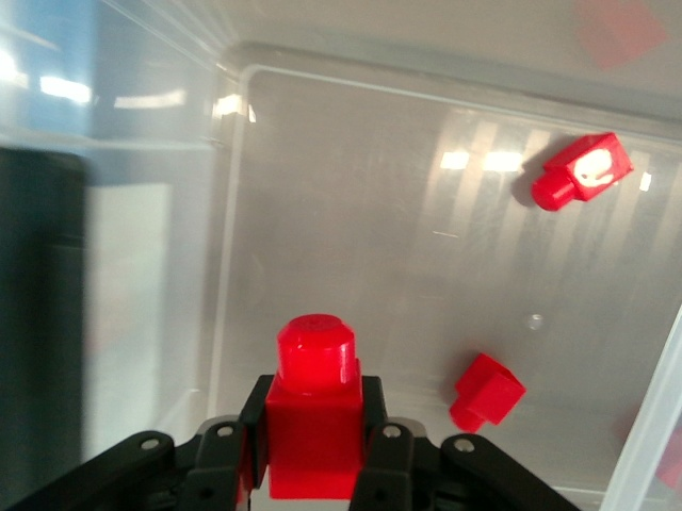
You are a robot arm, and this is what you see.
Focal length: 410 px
> Measure the surface at (188, 274) to the surface at (240, 276), straight line.
Approx. 3.9 centimeters
> From this vantage point, how far off is the surface at (240, 276)?
Approx. 31.2 centimeters
> What's the camera depth reading for the surface at (188, 274)?
Approx. 31.0 centimeters
> camera to the surface at (385, 434) longer than camera to the surface at (632, 353)? Return a boolean.
False
> Say how far the surface at (632, 353) is from the surface at (385, 434).
Approx. 32.0 centimeters
> Estimate how far the surface at (243, 374) lies from the surface at (163, 273) in the physical scene.
Approx. 10.1 centimeters
